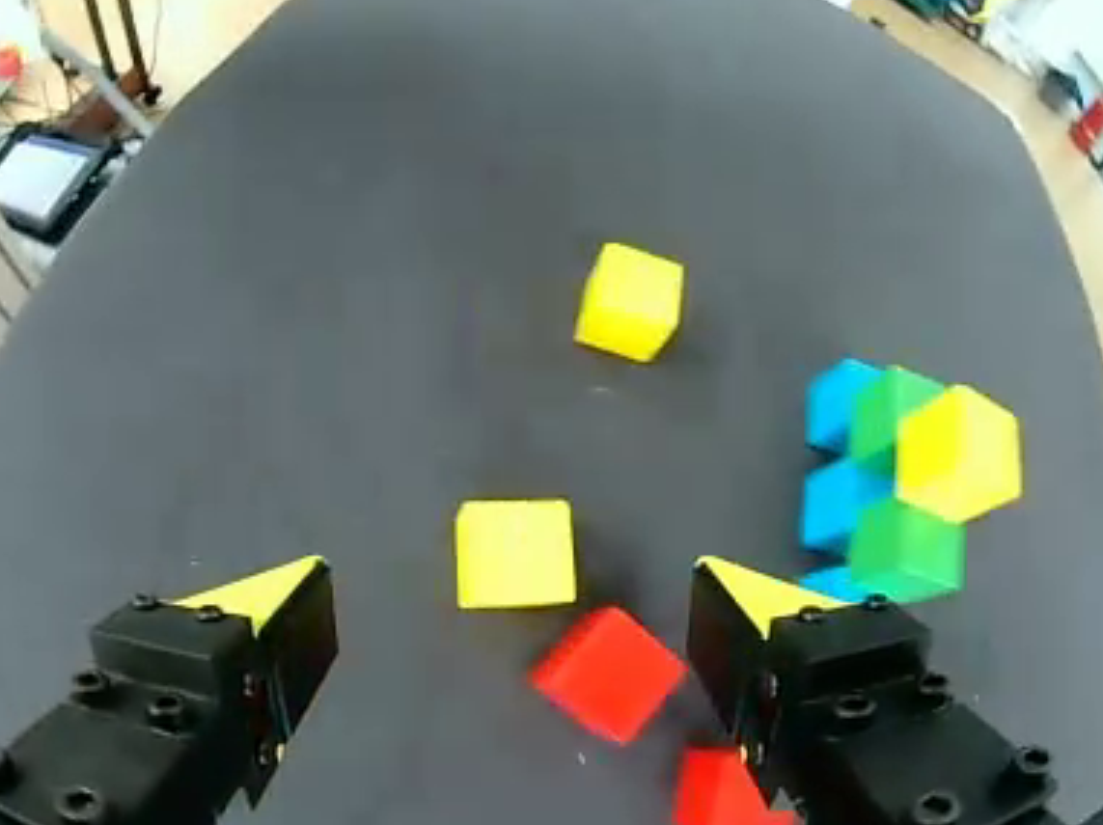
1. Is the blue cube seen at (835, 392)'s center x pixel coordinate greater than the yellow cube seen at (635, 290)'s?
yes
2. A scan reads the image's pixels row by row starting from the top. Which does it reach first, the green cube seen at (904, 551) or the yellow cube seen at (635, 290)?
the yellow cube
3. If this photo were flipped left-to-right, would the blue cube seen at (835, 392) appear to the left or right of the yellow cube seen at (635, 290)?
left
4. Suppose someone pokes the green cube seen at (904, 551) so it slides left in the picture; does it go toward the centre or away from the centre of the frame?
toward the centre
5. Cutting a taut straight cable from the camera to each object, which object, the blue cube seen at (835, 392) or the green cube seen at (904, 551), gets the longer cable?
the blue cube
